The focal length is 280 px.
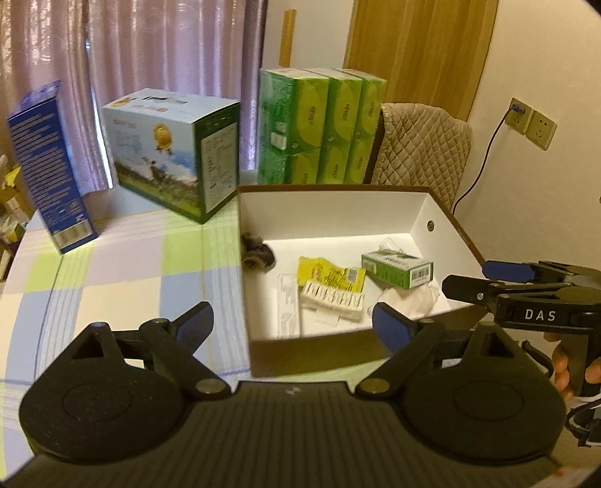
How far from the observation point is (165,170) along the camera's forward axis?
45.6 centimetres

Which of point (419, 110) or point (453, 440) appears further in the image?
point (419, 110)

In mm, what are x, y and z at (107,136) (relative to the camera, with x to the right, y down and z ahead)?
(-399, -219, 475)

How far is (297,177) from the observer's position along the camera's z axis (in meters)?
0.507

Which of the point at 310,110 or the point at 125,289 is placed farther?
the point at 310,110

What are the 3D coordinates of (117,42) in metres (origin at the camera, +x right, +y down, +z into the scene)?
(-0.806, -0.894, 0.849)

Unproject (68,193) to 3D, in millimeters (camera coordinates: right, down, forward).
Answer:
(-379, -76, 355)

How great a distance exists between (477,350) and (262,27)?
1.408 m

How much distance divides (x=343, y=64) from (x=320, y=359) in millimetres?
600

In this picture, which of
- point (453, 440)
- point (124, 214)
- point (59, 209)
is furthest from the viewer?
point (124, 214)

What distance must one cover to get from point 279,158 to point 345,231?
18.0 centimetres

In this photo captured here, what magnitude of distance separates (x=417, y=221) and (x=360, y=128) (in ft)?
0.723

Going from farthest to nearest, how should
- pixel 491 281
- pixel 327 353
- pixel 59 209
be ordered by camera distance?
pixel 59 209
pixel 327 353
pixel 491 281

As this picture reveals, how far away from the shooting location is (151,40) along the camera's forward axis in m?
0.931

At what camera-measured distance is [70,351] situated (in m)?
0.062

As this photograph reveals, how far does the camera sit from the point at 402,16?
0.471m

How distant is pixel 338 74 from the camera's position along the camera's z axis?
1.467 feet

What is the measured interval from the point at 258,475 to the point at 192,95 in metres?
0.563

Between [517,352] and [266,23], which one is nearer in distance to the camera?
[517,352]

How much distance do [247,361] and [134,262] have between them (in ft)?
0.844

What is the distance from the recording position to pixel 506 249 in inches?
28.03

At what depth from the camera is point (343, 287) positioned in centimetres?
42.1

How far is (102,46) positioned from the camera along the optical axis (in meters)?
0.818
